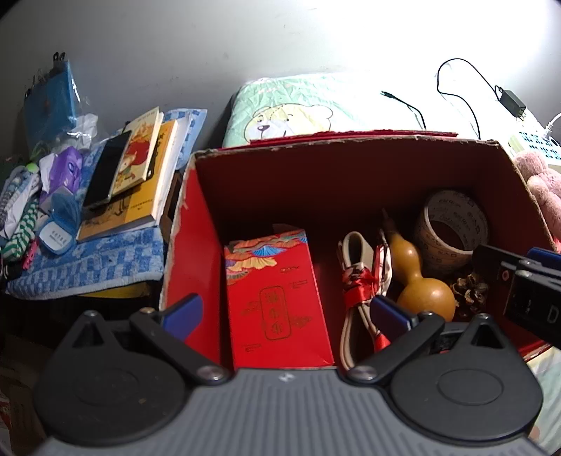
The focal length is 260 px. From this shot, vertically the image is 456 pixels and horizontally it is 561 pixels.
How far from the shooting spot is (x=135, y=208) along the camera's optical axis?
13.79 inches

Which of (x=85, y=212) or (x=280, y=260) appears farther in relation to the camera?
(x=85, y=212)

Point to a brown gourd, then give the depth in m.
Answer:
(421, 284), 0.205 m

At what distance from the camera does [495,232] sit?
0.690ft

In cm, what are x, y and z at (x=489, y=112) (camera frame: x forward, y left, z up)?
(41.6, -45.5, 27.5)

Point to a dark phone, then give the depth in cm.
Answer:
[107,168], 37.5 cm

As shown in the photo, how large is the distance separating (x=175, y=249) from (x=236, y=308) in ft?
0.274

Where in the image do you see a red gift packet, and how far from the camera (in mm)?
(277, 298), 218 mm

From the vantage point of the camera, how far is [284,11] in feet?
1.277

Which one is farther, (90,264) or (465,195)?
(90,264)

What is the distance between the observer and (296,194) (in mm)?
244

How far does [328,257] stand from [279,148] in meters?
0.135

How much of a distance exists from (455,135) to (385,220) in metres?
0.118

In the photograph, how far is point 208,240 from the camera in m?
0.224

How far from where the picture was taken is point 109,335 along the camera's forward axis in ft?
0.219

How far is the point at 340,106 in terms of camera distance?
437mm

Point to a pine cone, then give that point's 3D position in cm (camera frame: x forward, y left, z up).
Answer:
(470, 293), at (20.5, -17.6, -5.8)

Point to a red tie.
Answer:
[354,281]

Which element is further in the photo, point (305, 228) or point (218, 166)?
point (305, 228)

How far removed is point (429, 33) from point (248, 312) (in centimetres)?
65.8

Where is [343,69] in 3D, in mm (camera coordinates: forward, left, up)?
(506, -124, 376)

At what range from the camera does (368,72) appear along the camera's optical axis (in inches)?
19.91

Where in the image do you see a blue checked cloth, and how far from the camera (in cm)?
[91,267], 32.5 cm
